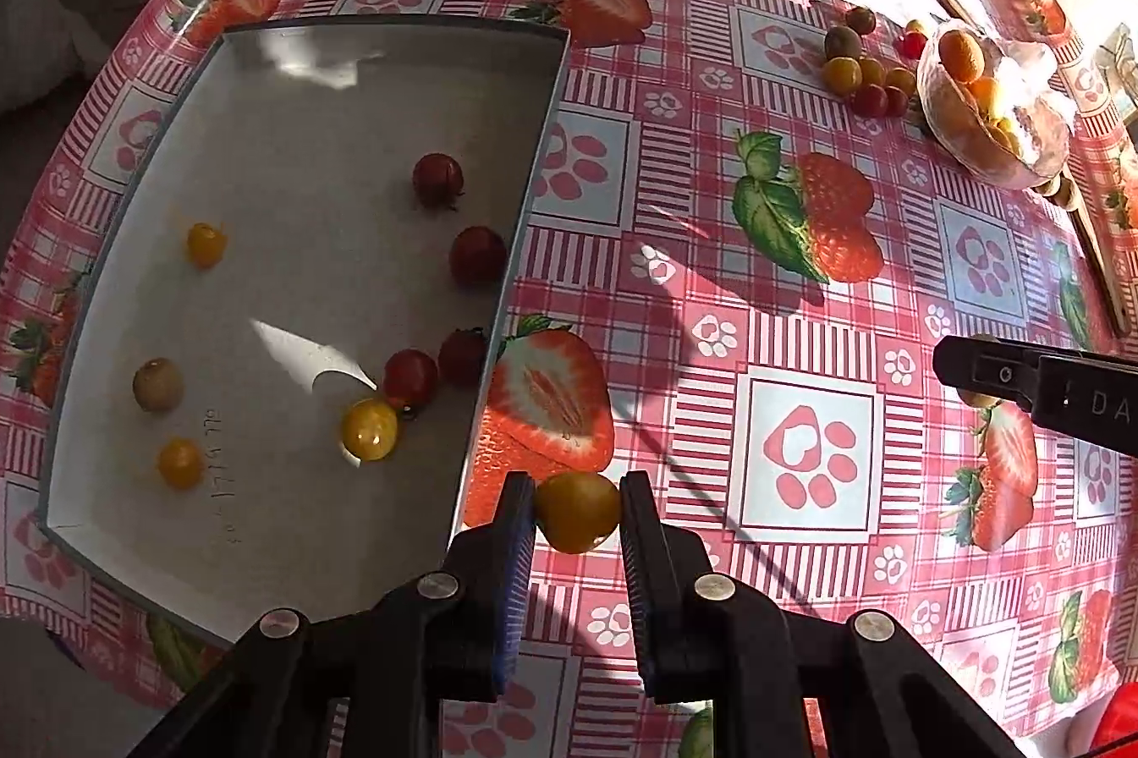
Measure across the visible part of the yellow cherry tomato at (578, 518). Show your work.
Actual size ≈ 1.9 cm
Endpoints: (572, 471), (584, 553)
Apparent size = √((584 − 572)² + (553 − 471)²) = 83 px
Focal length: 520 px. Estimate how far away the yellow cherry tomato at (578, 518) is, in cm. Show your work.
Distance = focal length × actual size / apparent size = 520 × 1.9 / 83 = 11.9 cm
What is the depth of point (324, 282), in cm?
21.1
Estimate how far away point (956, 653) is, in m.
0.19
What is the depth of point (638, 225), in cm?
23.2
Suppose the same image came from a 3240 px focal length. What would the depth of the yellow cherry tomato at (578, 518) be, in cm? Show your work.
Distance = focal length × actual size / apparent size = 3240 × 1.9 / 83 = 74.2 cm
